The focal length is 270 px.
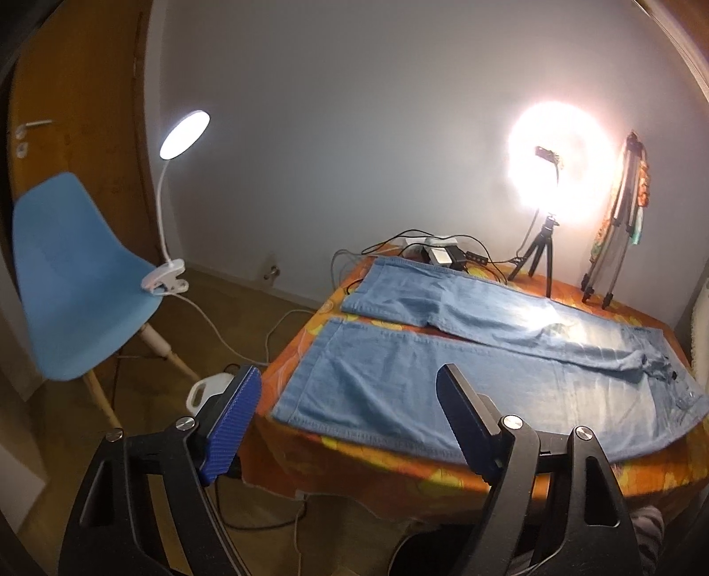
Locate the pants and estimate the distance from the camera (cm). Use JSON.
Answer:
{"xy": [487, 377], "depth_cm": 37.3}

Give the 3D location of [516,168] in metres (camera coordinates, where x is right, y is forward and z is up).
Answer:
(0.428, 0.532, 0.315)

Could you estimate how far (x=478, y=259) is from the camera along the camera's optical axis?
2.292 feet

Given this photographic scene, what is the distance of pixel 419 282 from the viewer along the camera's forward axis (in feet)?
2.009

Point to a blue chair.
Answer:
[75, 283]

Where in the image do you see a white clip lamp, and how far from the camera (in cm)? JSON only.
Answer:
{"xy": [171, 274], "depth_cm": 50.9}

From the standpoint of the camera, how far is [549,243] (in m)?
0.517

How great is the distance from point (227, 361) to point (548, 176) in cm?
114.1

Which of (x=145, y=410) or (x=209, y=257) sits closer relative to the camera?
(x=145, y=410)

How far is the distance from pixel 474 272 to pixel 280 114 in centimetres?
76.6

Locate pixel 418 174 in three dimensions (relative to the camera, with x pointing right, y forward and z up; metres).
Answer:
(0.193, 0.664, 0.320)

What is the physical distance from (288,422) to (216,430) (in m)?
0.295

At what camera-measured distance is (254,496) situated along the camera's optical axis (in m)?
0.481

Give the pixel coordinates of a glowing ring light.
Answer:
(558, 173)

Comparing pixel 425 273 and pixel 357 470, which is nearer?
pixel 357 470

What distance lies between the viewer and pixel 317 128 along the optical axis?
70.0cm

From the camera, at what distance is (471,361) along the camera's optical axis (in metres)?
0.403

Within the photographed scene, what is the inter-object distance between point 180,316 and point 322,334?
3.172 ft

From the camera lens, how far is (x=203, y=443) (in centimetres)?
6.1

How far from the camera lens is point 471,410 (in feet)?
0.247
